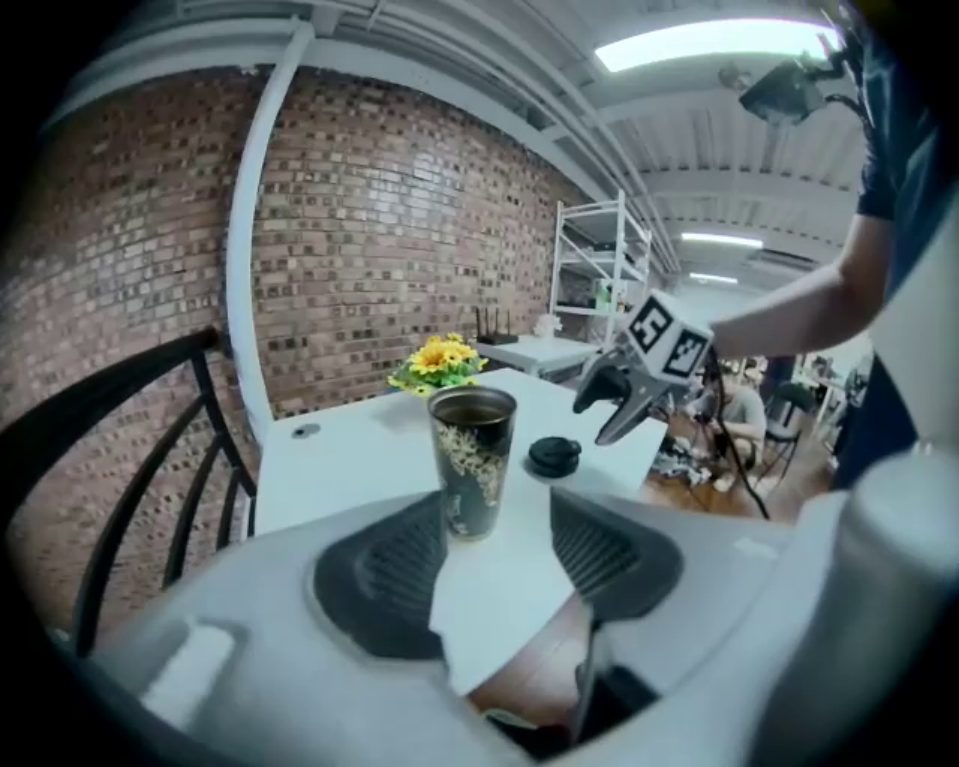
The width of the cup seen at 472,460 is 63 millimetres.
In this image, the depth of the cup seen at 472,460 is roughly 182 millimetres.
